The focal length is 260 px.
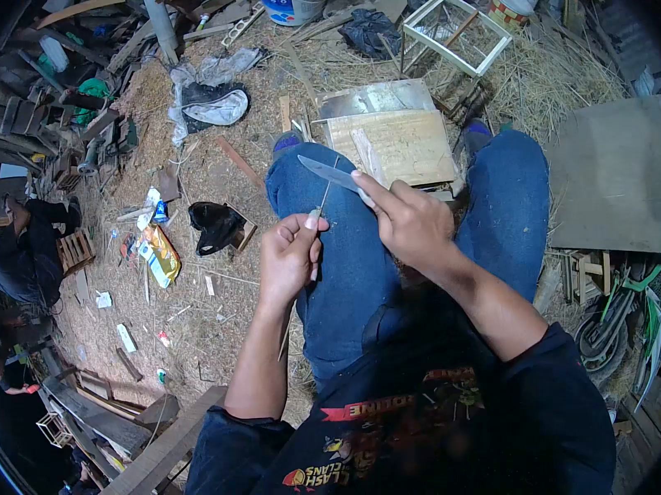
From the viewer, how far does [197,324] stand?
37.41 inches

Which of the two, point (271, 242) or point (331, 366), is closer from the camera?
point (271, 242)

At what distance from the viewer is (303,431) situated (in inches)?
10.99

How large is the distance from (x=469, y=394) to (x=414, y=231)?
0.203 metres

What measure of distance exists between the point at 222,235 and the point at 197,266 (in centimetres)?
30.3

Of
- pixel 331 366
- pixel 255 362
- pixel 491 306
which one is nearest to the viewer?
pixel 491 306

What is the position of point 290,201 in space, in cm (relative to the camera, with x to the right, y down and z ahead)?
(-5.4, -6.3, 34.3)

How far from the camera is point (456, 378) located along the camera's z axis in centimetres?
25.1

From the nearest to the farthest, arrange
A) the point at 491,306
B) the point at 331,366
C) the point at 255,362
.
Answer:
1. the point at 491,306
2. the point at 255,362
3. the point at 331,366

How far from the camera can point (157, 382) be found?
41.38 inches

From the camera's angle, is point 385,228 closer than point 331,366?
Yes

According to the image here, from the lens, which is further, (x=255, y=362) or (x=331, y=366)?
(x=331, y=366)

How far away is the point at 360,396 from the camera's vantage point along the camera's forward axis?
315 mm

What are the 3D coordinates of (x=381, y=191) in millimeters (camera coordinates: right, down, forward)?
(63, -69, 305)

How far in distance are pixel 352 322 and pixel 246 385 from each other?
0.183 metres

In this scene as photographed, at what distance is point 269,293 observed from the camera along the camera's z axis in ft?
0.971

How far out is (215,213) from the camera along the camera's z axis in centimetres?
74.9

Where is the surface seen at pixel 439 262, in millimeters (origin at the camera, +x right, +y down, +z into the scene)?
(138, 18, 301)

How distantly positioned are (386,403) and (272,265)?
9.23 inches

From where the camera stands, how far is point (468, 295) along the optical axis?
0.291 metres

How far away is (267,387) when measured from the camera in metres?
0.313

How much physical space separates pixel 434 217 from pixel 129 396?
2.023 meters

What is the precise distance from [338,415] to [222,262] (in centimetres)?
76.8
